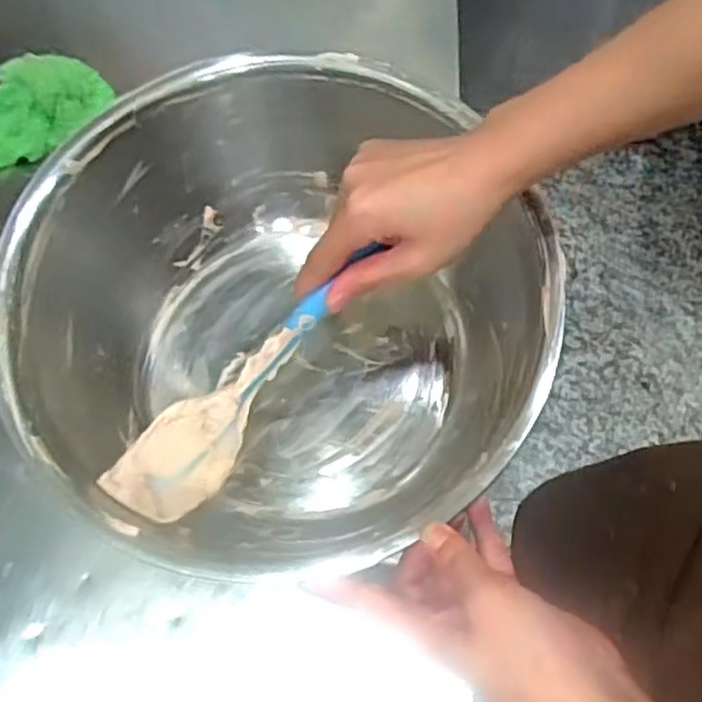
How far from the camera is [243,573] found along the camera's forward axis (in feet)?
1.26

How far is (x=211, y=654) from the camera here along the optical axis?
507 millimetres

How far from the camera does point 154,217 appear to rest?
21.82 inches

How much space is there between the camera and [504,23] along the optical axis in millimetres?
1150

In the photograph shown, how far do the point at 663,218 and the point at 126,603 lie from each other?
51.80 inches

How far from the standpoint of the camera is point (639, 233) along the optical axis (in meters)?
1.47

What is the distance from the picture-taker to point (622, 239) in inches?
57.84

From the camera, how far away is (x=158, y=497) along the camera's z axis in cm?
44.0

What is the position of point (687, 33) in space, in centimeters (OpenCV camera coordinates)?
(15.1, -14.2, 32.4)

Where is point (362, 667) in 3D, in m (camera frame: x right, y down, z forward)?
(0.008, 0.230, 0.511)

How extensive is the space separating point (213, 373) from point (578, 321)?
1.01 m

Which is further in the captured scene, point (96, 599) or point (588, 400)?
point (588, 400)

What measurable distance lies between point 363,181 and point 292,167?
192 mm

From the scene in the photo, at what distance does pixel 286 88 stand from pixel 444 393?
0.24 m

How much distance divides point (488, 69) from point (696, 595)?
104.8cm

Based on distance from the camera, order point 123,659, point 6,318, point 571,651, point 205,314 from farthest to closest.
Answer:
point 205,314 > point 123,659 > point 6,318 > point 571,651

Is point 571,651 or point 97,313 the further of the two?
point 97,313

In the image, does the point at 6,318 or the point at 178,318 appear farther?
the point at 178,318

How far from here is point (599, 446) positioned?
4.321 ft

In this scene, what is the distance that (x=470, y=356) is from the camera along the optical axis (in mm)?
534

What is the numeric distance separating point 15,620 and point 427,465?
1.034ft

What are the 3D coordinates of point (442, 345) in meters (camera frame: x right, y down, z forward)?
(0.072, -0.004, 0.560)

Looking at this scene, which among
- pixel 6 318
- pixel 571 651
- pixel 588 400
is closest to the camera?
pixel 571 651
